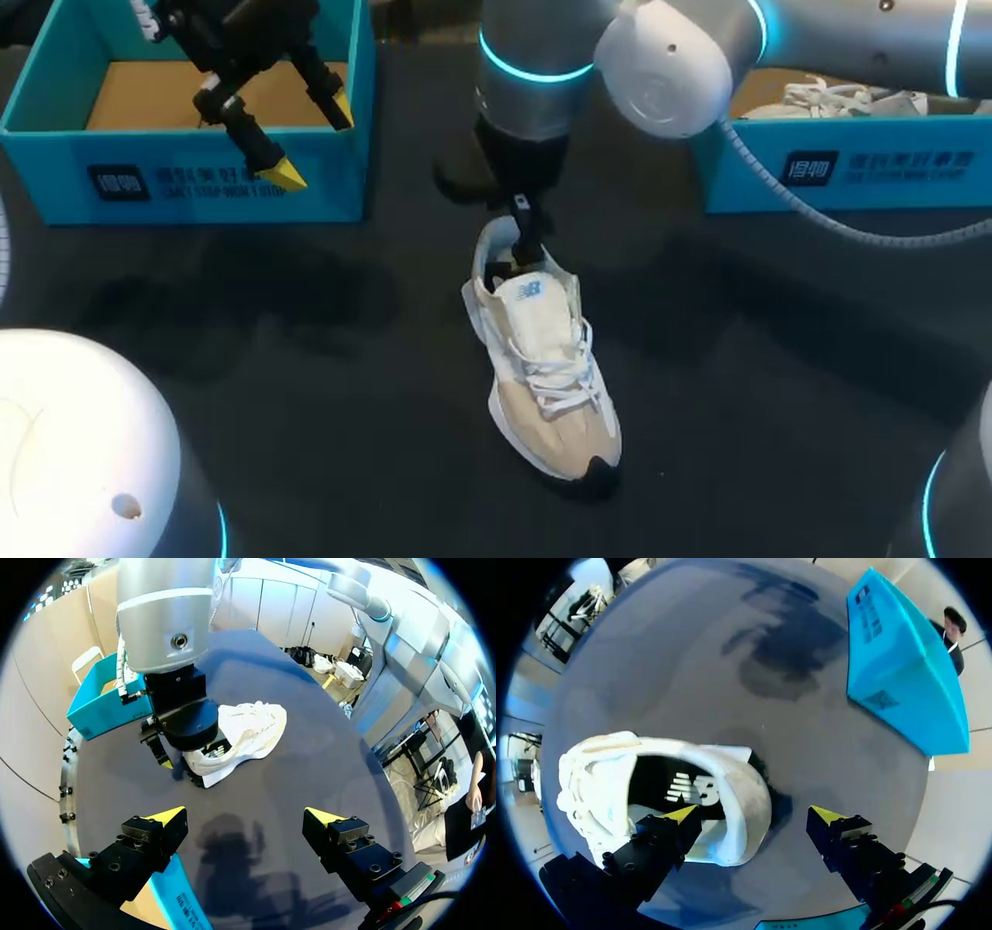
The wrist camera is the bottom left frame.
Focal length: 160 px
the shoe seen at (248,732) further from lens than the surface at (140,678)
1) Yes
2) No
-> 2
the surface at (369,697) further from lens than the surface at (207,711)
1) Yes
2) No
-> 1
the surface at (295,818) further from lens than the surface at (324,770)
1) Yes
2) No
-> 2
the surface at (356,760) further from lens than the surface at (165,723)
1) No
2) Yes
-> 2
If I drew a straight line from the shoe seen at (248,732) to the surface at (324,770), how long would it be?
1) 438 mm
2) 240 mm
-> 2
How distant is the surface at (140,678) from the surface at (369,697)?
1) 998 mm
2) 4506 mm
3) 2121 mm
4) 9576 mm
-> 1
